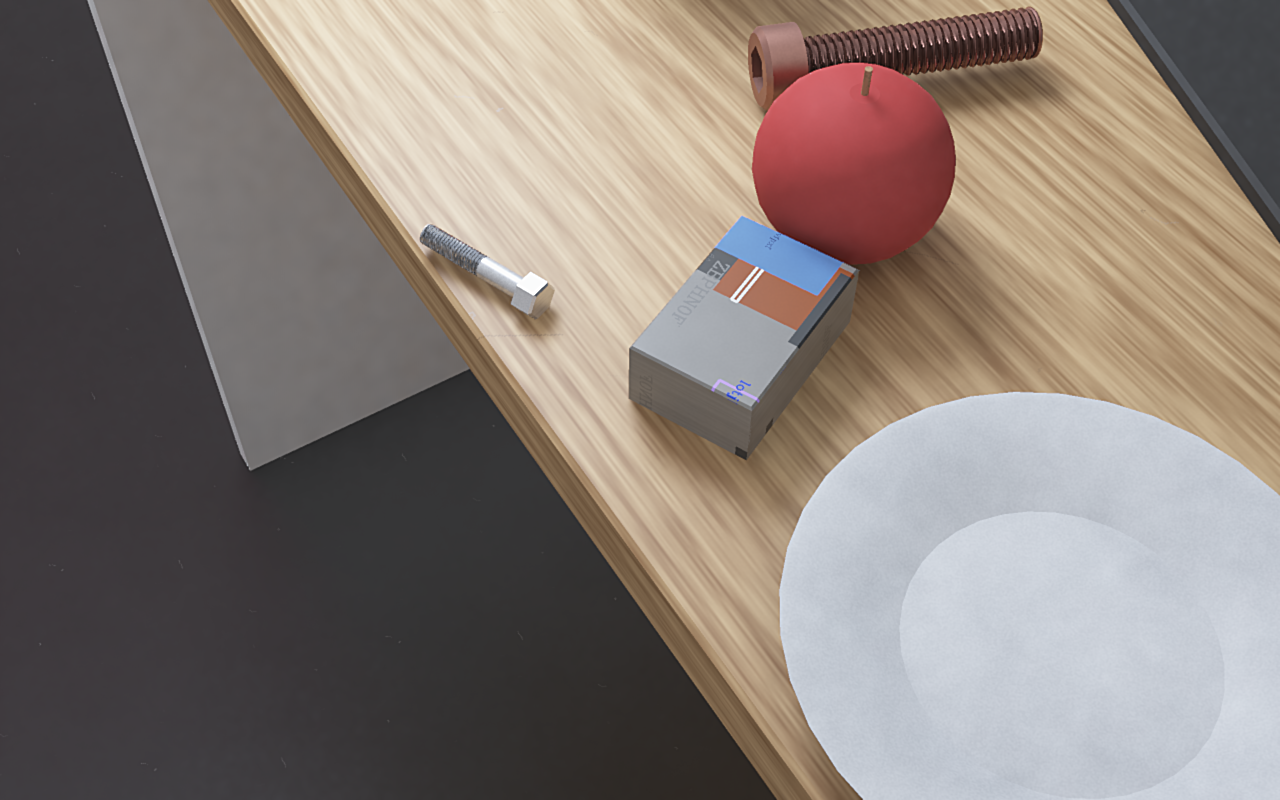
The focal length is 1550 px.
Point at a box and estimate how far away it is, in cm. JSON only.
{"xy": [742, 336], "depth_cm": 48.0}
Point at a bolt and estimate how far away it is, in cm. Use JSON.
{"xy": [494, 273], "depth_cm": 51.9}
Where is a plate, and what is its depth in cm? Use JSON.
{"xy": [1039, 609], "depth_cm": 44.9}
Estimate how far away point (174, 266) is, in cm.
140.6
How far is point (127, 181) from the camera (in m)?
1.471
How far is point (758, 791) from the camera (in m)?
1.106
